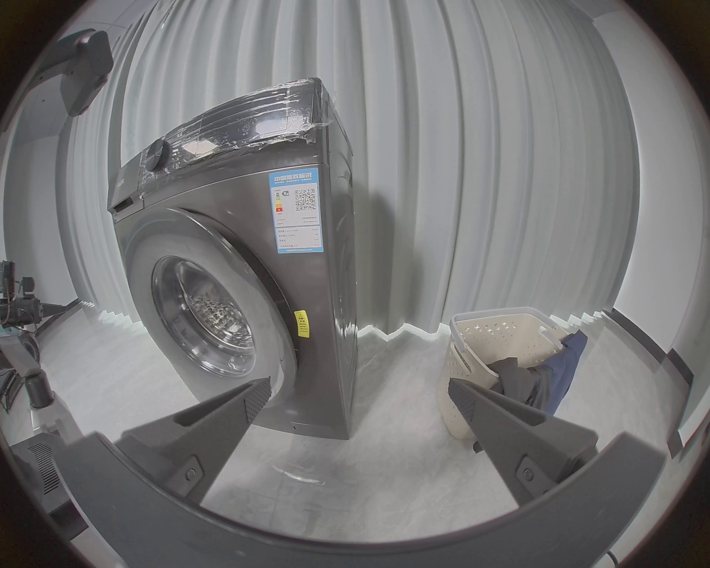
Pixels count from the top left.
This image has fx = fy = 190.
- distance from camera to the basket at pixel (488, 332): 569 millimetres
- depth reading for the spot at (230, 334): 411 millimetres
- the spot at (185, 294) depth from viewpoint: 393 millimetres
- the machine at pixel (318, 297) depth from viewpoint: 285 millimetres
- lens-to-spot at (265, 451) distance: 455 millimetres
